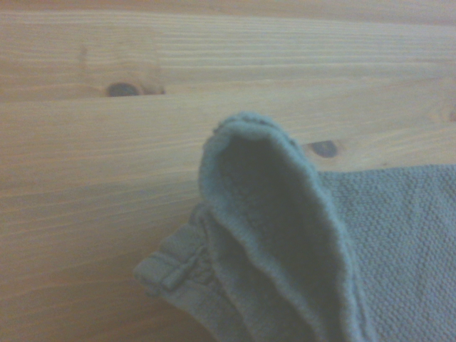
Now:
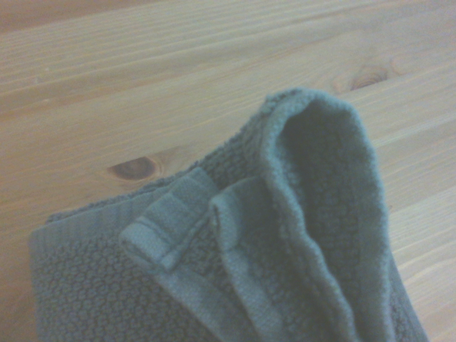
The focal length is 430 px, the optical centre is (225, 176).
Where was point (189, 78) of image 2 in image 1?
[356, 86]
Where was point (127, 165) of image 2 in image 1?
[320, 144]
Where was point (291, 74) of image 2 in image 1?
[416, 99]
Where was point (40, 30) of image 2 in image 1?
[260, 21]
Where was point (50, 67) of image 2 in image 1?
[268, 53]
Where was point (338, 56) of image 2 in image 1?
[442, 94]
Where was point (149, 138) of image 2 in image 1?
[333, 126]
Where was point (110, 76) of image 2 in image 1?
[307, 71]
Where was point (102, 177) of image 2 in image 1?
[305, 150]
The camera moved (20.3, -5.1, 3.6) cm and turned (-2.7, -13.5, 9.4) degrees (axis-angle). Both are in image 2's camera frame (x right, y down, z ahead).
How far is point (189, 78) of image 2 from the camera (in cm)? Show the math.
Match in image 1: (356, 86)
Lens distortion: small
With the camera's turn undone = (356, 86) rotated by (2.7, 13.5, -9.4) degrees = (459, 22)
Disparity in x = 459 - 189 = 270 px
Pixels from centre = 459 - 225 = 234 px
Depth = (focal length × move right - pixels from centre × move ahead) / disparity = (430 × 20.3 - 234 × 3.6) / 270 = (8729 - 842.4) / 270 = 7886.6 / 270 = 29.2 cm
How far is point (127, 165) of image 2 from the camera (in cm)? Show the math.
Match in image 1: (320, 144)
Lens distortion: small
With the camera's turn undone = (320, 144) rotated by (2.7, 13.5, -9.4) degrees = (426, 95)
Disparity in x = 426 - 127 = 299 px
Pixels from centre = 426 - 225 = 201 px
Depth = (focal length × move right - pixels from centre × move ahead) / disparity = (430 × 20.3 - 201 × 3.6) / 299 = (8729 - 723.6) / 299 = 8005.4 / 299 = 26.8 cm
